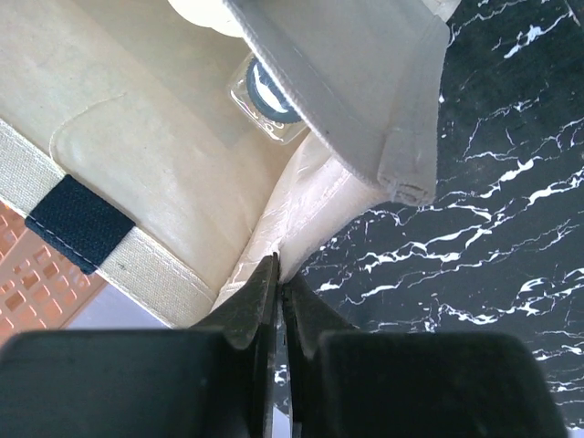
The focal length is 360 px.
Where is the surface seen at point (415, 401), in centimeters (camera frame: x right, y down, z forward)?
(1.1, 1.5, 2.9)

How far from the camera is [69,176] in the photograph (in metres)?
0.169

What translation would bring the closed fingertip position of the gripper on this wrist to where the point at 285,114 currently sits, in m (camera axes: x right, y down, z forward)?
(0.002, -0.067, 0.011)

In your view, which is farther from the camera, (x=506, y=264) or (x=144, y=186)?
(x=506, y=264)

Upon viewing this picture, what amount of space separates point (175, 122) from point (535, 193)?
1.047 ft

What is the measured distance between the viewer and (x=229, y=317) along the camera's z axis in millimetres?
85

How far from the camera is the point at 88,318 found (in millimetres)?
621

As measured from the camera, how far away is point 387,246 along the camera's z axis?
1.364 feet

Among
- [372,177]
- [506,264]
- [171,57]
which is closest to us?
[372,177]

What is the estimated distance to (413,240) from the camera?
0.398m

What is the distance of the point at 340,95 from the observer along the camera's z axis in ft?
0.319

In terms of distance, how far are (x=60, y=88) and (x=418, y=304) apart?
1.414 feet

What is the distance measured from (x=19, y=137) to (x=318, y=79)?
150 millimetres

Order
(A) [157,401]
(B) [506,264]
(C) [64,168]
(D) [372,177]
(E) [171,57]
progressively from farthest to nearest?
(B) [506,264] > (E) [171,57] > (C) [64,168] > (D) [372,177] > (A) [157,401]

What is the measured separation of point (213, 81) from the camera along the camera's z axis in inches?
8.28

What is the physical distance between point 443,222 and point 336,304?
0.648ft

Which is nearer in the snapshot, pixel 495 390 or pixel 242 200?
pixel 495 390

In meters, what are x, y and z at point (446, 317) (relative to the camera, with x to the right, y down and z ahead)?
(0.205, 0.121, 0.451)

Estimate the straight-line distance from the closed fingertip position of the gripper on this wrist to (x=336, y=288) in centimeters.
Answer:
35.1

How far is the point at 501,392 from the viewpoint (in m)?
0.030

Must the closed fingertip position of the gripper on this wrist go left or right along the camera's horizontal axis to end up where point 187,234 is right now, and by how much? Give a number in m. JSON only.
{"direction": "left", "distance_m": 0.049}

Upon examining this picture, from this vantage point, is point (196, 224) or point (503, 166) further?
point (503, 166)

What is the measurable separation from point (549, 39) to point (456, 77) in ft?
0.208

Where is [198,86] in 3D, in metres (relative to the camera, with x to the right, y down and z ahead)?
(-0.051, -0.079, 0.208)

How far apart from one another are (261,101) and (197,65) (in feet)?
0.226

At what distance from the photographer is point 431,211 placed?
1.215 feet

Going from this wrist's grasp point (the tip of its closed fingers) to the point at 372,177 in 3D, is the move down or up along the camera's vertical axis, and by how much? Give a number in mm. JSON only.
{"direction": "up", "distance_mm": 30}
